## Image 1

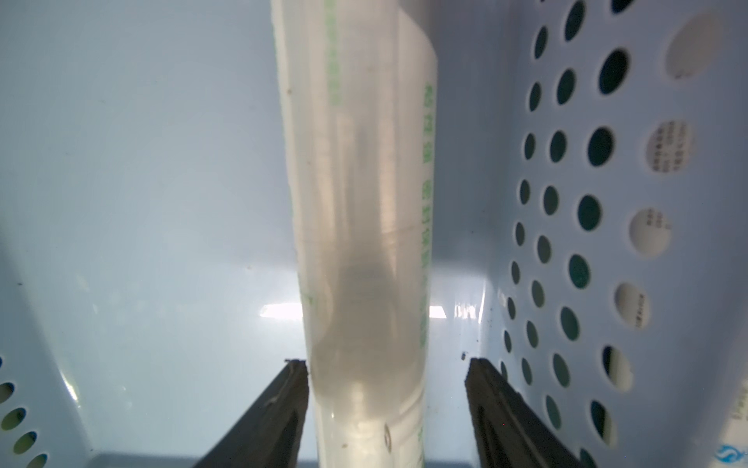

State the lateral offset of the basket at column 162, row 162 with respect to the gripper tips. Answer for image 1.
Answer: 101 millimetres to the left
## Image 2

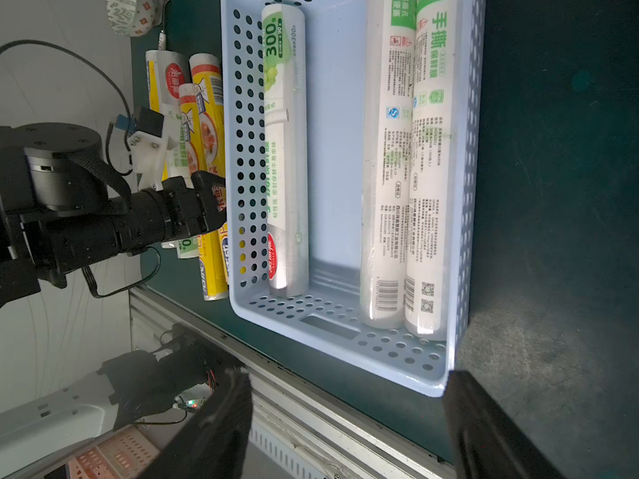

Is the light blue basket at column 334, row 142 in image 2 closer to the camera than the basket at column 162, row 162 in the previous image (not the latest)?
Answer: No
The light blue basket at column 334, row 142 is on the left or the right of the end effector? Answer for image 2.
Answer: Left
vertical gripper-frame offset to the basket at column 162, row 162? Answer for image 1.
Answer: 61 millimetres up
